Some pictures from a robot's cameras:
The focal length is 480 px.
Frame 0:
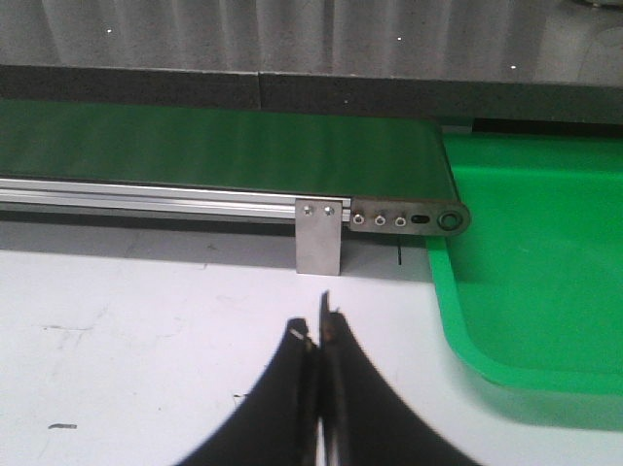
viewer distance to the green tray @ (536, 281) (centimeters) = 36.3
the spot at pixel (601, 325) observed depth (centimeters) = 32.7
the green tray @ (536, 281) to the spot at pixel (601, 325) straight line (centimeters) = 5.2
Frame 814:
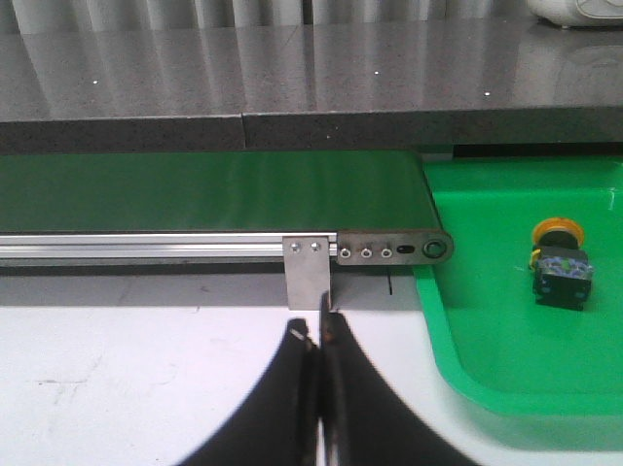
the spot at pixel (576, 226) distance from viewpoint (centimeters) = 39.6
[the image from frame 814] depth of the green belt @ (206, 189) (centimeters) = 40.5
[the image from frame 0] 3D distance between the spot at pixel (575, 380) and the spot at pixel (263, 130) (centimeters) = 30.0
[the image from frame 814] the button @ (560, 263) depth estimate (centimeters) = 35.9
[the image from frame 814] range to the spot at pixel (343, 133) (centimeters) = 51.0
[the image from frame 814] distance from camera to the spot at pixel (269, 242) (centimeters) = 34.7
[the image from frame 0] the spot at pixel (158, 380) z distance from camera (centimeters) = 29.1
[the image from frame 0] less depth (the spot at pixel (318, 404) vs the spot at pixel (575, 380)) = spot at pixel (318, 404)
